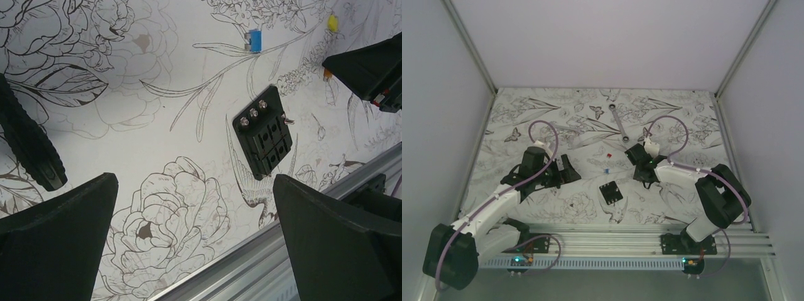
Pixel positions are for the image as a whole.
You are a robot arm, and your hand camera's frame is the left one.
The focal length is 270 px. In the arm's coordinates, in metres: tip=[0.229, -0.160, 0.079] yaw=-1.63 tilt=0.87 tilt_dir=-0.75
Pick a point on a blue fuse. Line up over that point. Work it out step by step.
Blue fuse: at (254, 40)
Where the gripper would land: (129, 150)
Error right in the image: about 0.131 m
Error up in the image: about 0.090 m
Image right, in the arm's axes = (cos(yaw), sin(yaw)) = (cos(-1.63), sin(-1.63)) = (-0.059, -0.998)
Image up, in the arm's axes = (-sin(yaw), cos(yaw)) = (0.998, -0.059)
Move = error right * image right + error up * image up = 0.131 * (-0.059, -0.998) + 0.090 * (0.998, -0.059) = (0.082, -0.136) m
Goal = tip + move = (0.229, -0.160) + (0.082, -0.136) = (0.311, -0.296) m
Length of the move = sqrt(0.082^2 + (-0.136)^2) = 0.159 m
Lined up before moving (within 0.02 m)? 0.159 >= 0.02, so no
